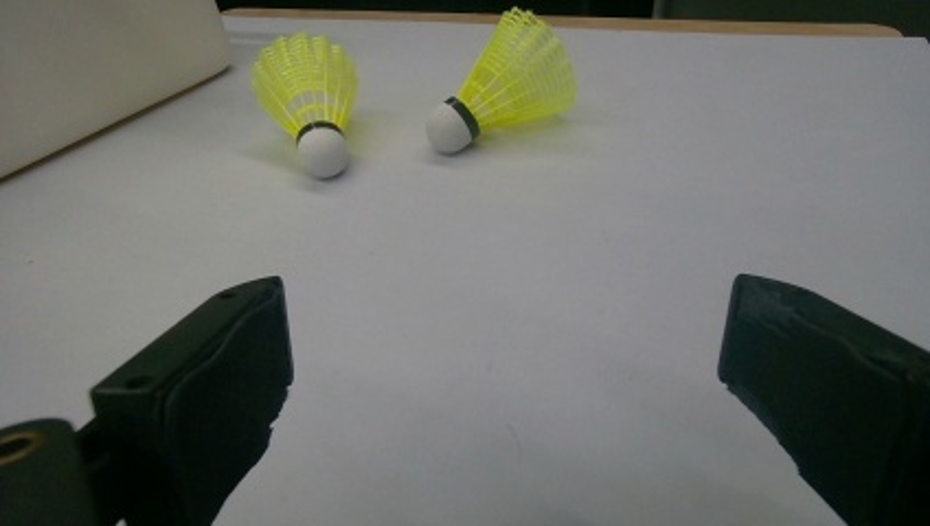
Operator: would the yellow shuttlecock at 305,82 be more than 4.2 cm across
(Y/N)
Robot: Y
